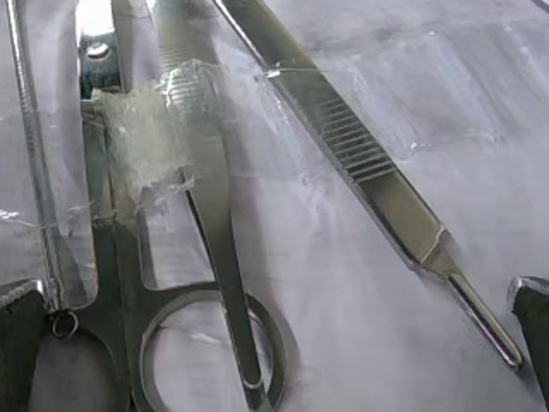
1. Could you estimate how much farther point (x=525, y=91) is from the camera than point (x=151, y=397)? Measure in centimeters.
Roughly 4.2 cm farther from the camera.
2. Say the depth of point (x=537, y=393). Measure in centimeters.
Maybe 9.3 cm.
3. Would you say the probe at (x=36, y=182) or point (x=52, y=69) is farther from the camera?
Point (x=52, y=69) is further.
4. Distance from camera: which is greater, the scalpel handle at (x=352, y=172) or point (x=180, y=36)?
My answer is point (x=180, y=36).
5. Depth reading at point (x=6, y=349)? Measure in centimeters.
It's roughly 8.4 cm from the lens.
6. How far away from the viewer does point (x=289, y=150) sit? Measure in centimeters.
Roughly 12.2 cm.
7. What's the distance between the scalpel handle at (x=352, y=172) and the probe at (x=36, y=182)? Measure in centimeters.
Just about 5.5 cm.
